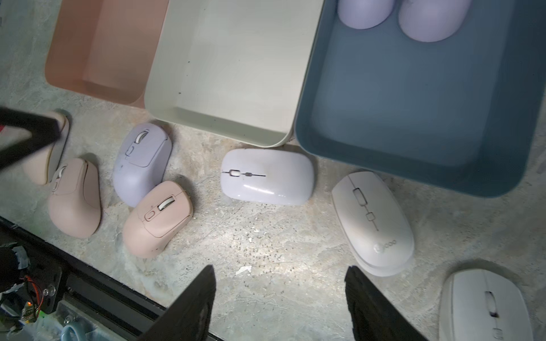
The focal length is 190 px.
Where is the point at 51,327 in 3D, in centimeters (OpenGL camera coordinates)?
(-33.7, -22.1, -28.8)

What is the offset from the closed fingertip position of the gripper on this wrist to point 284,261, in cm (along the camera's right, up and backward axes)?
(1.0, -5.1, -13.1)

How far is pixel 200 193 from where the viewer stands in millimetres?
257

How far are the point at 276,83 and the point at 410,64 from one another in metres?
0.15

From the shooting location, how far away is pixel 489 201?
0.19 meters

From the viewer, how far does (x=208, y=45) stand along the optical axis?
0.874ft

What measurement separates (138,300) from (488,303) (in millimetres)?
391

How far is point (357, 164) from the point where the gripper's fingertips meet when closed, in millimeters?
129

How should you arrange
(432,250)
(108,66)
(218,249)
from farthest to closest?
1. (108,66)
2. (218,249)
3. (432,250)

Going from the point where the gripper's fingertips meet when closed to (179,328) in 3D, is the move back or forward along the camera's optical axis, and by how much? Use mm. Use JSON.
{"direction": "back", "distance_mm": 27}

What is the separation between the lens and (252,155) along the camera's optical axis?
0.721 feet

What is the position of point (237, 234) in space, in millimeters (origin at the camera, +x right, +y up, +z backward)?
(-48, -77, -241)

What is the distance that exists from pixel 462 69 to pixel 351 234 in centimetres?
19.7

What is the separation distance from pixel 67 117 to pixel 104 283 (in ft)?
0.85

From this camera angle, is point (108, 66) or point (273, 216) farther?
point (108, 66)

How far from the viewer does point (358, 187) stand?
0.644 ft

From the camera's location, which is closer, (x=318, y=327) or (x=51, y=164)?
(x=318, y=327)

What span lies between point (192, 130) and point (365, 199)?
9.07 inches

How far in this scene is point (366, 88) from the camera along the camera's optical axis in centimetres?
21.7

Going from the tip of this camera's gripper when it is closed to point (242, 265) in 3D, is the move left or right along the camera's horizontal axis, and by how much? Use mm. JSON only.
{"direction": "left", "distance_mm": 41}

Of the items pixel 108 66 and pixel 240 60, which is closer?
pixel 240 60

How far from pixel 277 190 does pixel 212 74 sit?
0.18m

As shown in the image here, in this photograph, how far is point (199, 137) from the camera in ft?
0.86

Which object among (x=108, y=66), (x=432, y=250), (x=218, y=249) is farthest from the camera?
(x=108, y=66)

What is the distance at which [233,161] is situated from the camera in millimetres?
225

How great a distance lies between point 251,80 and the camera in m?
0.25

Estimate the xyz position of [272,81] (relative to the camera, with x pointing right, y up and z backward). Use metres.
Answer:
(-0.004, 0.104, -0.242)
